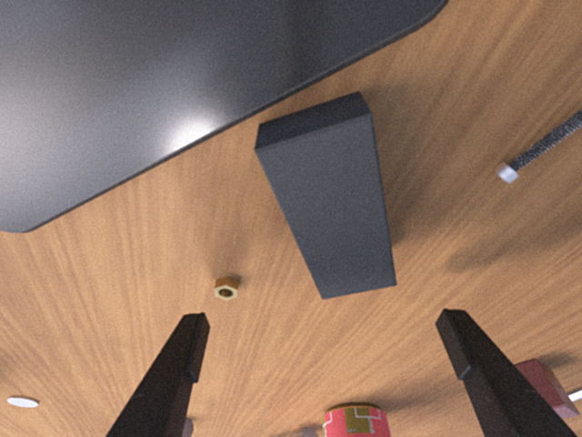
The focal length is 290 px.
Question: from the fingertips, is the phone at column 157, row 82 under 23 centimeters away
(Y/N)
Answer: Y

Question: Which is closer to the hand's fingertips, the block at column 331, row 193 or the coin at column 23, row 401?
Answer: The block.

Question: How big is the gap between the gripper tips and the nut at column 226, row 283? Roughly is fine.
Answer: I'd put it at 4 centimeters.

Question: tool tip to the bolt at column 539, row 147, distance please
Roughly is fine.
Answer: 9 centimeters from the fingertips.

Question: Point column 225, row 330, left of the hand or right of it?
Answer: Left.

